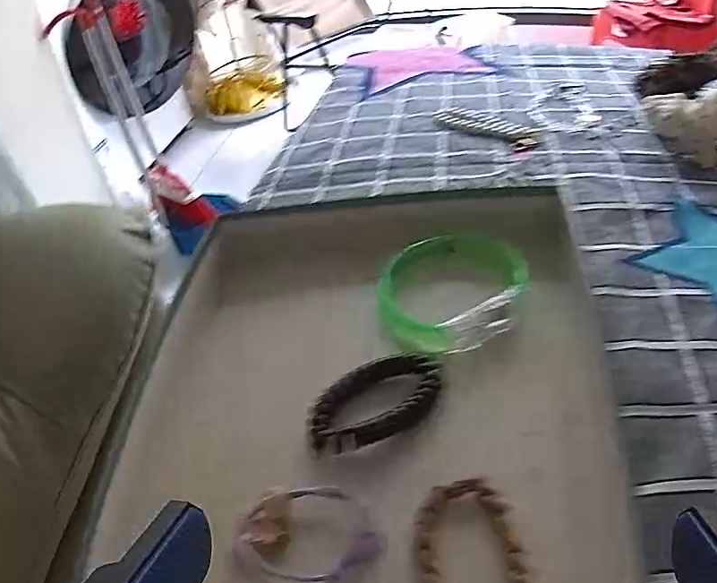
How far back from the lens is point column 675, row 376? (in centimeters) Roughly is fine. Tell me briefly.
Seen from the camera, point column 675, row 376 lies at a depth of 23 cm.
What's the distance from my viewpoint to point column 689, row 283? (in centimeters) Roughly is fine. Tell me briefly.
Point column 689, row 283 lies at roughly 27 cm from the camera.
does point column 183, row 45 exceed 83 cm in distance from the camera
Yes.
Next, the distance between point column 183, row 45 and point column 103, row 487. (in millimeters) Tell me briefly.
The distance of point column 183, row 45 from point column 103, row 487 is about 1786 mm.
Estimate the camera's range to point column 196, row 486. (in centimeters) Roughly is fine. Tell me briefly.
Seen from the camera, point column 196, row 486 lies at a depth of 23 cm.
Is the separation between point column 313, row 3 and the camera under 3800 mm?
Yes.
